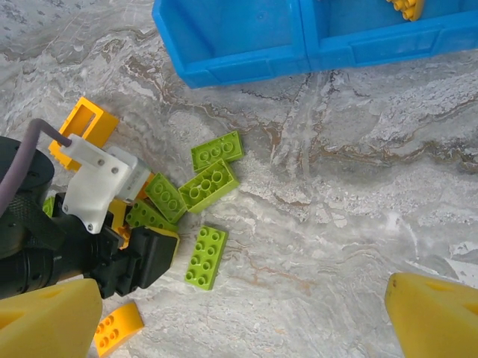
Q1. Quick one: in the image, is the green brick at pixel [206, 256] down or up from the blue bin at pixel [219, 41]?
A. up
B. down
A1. B

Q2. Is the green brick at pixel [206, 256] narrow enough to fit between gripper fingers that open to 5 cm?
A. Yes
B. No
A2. A

